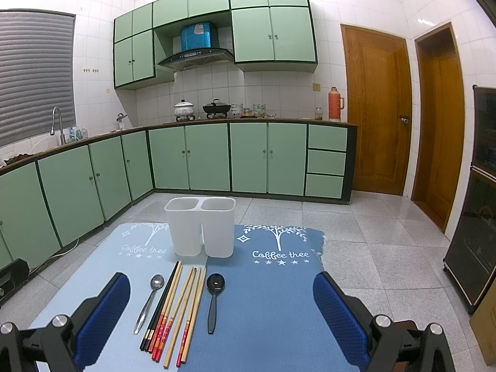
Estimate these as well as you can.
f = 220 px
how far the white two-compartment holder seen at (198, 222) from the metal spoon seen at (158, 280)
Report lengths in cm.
15.2 centimeters
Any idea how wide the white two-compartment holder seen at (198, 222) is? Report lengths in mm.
141 millimeters
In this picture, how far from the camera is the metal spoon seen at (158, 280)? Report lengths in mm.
430 millimeters
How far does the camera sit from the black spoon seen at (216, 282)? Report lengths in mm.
413 millimeters
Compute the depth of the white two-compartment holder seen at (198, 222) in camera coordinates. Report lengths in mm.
475 millimeters
